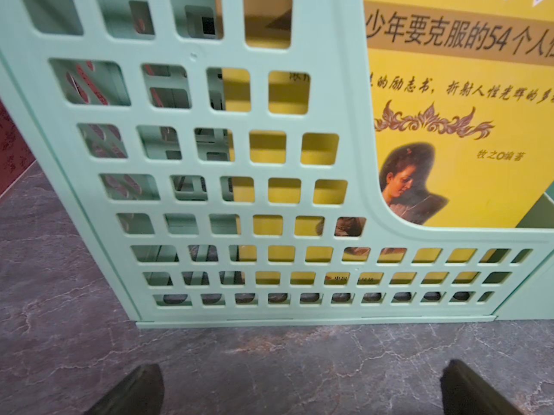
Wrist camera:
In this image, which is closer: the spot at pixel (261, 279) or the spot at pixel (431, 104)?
The spot at pixel (431, 104)

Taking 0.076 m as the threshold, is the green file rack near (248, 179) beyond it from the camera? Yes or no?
Yes

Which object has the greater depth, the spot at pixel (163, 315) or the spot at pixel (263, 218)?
The spot at pixel (163, 315)

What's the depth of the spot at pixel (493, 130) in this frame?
0.126 m

